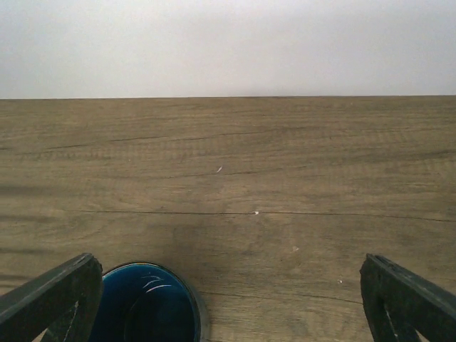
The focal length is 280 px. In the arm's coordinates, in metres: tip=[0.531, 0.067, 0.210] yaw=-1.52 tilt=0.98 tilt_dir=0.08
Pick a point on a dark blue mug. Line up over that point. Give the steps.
Dark blue mug: pixel (149, 304)
Going straight down, the gripper lands at: (240, 312)
Offset right in the picture ≈ -0.086 m
Offset up in the picture ≈ 0.005 m
Picture right, in the arm's axes = (cos(yaw), sin(yaw)) = (cos(-1.52), sin(-1.52)) = (0.051, -0.999)
Picture up, in the arm's axes = (-sin(yaw), cos(yaw)) = (0.999, 0.051)
Move = offset right × picture right + offset up × picture up = -0.086 × (0.051, -0.999) + 0.005 × (0.999, 0.051) = (0.001, 0.086) m
Target = tip + move = (0.531, 0.067) + (0.001, 0.086) = (0.532, 0.153) m
Distance to move = √(0.001² + 0.086²) = 0.086 m
Lined up before the move (within 0.02 m)? 0.086 ≥ 0.02, so no
